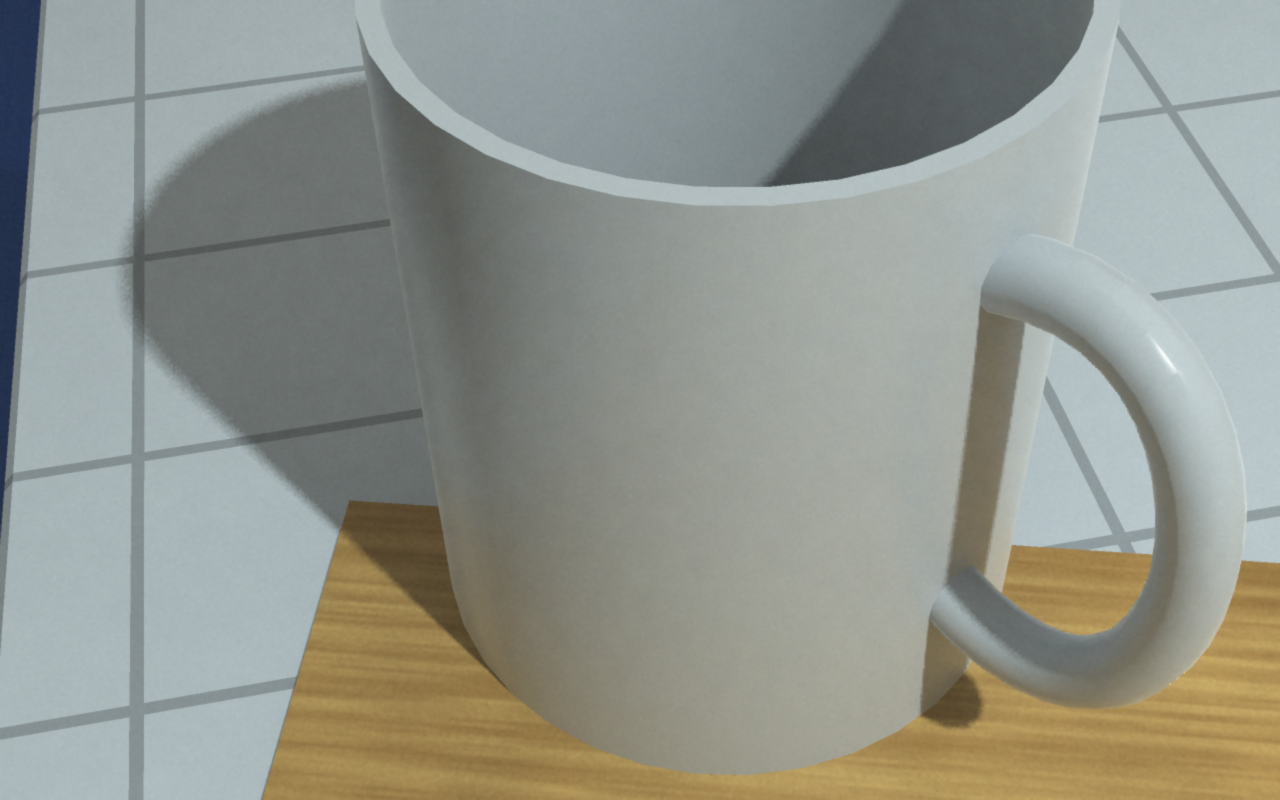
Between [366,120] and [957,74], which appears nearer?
[957,74]

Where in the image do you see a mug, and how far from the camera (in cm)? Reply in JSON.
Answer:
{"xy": [773, 363], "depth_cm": 19.6}

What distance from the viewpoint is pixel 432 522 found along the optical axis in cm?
29.4

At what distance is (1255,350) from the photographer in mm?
318

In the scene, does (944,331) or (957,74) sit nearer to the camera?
(944,331)

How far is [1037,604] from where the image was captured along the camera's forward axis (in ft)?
0.914

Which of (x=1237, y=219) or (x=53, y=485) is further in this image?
(x=1237, y=219)

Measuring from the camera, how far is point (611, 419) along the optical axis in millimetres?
207

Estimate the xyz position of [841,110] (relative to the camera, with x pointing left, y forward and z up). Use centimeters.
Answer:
(-3.2, 27.4, 4.6)

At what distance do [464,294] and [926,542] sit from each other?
70 mm

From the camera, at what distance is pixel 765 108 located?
27.9 centimetres

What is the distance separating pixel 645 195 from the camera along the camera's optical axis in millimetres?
181

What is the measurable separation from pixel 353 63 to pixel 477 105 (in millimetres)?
141

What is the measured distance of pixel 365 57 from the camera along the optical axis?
0.672ft

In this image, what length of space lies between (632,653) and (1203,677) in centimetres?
9.2

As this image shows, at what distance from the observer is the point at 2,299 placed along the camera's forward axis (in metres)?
1.463

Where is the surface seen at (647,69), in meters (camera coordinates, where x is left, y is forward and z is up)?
(-0.001, 0.272, 0.052)

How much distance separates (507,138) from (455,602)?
0.075 m
